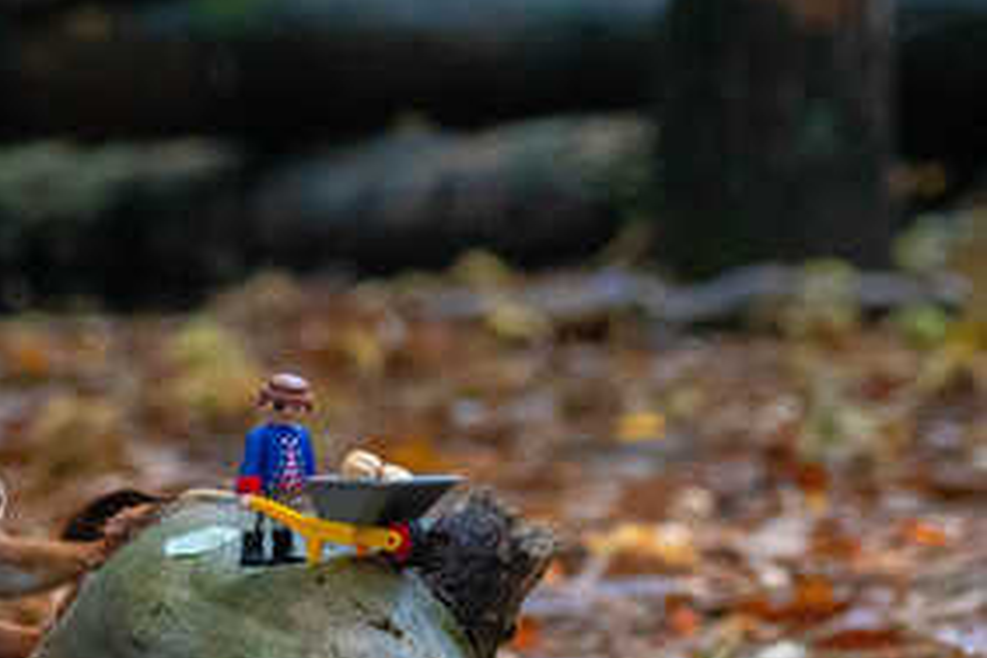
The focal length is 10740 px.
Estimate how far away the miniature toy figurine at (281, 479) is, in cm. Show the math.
Opposite edges: (293, 373), (255, 565)
Physical span ≈ 7.9 cm
Span in the image = √((293 - 255)² + (565 - 373)²) = 196 px
Depth = focal length · physical span / span in the image = 10740 · 7.9 / 196 = 432.9 cm
